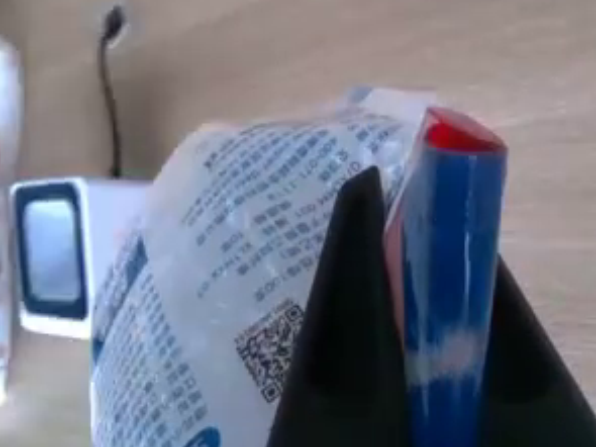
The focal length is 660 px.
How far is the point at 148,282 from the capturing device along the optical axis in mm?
142

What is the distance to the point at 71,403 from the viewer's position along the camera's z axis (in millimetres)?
528

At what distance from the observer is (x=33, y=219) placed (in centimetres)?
46.1

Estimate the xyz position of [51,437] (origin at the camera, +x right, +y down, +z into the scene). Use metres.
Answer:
(-0.198, 0.174, 0.543)

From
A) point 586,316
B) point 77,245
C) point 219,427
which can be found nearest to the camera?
point 219,427

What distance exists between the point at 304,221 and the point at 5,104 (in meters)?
0.55

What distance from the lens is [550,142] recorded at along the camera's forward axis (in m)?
0.30

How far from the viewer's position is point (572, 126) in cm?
29.1

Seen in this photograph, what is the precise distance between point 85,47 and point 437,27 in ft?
1.08

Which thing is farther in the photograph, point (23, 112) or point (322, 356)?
point (23, 112)

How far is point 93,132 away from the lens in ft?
1.76

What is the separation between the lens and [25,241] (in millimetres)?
471

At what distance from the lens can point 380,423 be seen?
2.92 inches

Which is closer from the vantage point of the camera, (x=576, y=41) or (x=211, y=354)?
(x=211, y=354)

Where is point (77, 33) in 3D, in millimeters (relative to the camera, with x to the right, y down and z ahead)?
(-183, -158, 565)

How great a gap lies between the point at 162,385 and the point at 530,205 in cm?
22.5

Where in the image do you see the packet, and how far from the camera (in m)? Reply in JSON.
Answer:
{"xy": [239, 359], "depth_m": 0.115}

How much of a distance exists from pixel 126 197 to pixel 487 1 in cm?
25.1
